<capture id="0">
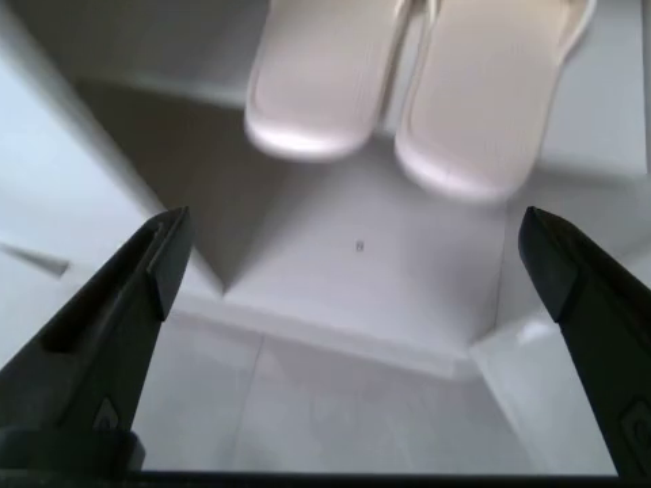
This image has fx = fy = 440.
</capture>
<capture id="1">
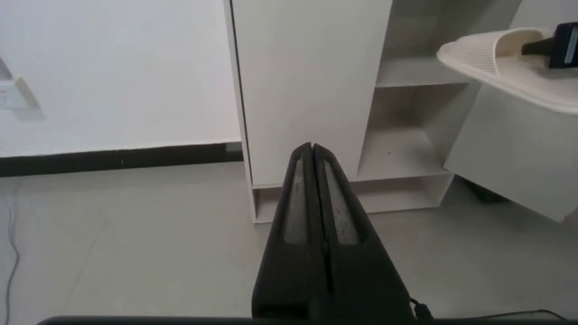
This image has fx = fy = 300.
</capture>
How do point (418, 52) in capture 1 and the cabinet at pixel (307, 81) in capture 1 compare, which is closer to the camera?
cabinet at pixel (307, 81) in capture 1
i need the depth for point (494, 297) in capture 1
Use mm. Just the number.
579
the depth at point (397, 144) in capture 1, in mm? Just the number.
687
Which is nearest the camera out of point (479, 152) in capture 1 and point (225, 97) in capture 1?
point (479, 152) in capture 1
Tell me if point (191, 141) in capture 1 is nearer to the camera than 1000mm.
Yes.
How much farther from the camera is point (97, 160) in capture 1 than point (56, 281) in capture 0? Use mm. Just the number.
226
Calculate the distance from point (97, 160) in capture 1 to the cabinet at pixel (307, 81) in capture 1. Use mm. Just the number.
614
